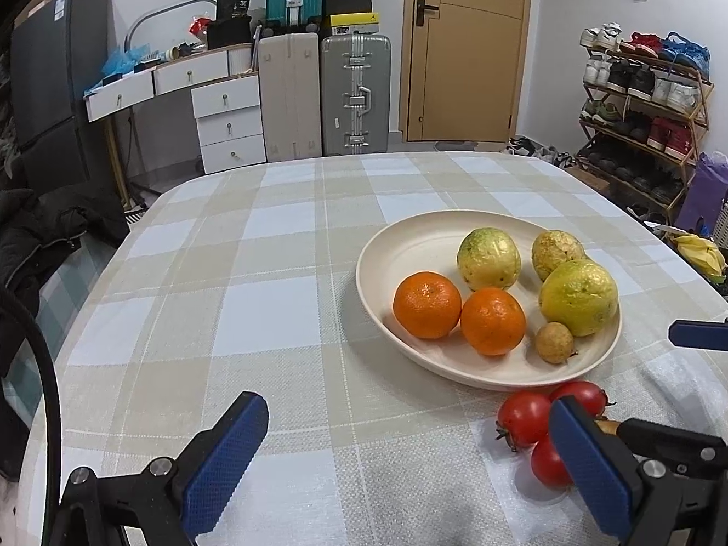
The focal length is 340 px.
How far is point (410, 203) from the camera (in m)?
0.432
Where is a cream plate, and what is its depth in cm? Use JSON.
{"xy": [426, 241], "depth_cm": 34.3}
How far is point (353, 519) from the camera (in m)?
0.150
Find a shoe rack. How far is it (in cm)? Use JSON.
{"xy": [652, 108], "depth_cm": 127.1}
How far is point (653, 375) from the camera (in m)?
0.227
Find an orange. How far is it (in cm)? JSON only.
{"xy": [426, 306], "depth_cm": 22.9}
